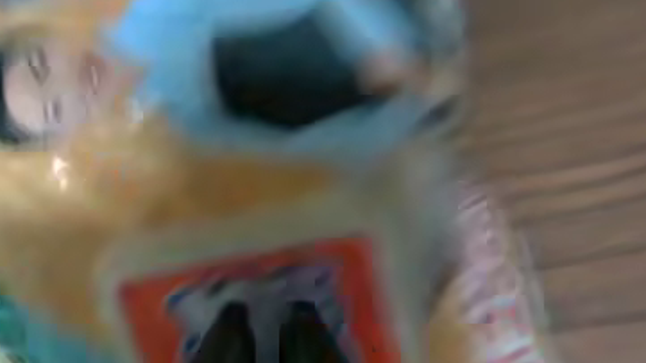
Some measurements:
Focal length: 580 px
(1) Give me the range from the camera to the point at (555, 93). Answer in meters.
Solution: That's 0.163m.
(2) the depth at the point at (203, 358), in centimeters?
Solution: Close to 7.7cm.
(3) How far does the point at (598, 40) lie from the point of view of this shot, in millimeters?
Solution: Depth: 167mm.
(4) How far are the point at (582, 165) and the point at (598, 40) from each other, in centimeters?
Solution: I'd say 3.7cm.
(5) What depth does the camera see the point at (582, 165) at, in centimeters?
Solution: Approximately 16.0cm.
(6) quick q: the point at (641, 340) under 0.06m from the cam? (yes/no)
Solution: no
